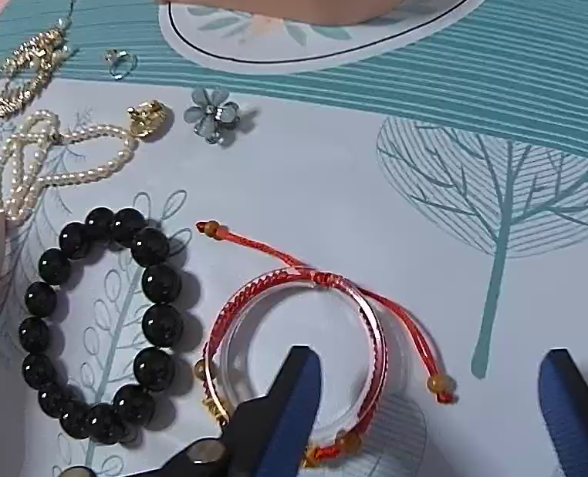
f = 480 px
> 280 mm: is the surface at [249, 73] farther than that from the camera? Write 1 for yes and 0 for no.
0
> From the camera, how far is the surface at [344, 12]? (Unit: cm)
I'd say 17.5 cm.
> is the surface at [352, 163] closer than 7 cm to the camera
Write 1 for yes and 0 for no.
0
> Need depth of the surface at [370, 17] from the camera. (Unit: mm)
179 mm or so.
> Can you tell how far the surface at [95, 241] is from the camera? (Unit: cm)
Somewhere near 17.5 cm.
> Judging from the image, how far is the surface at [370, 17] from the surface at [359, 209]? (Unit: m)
~0.089 m
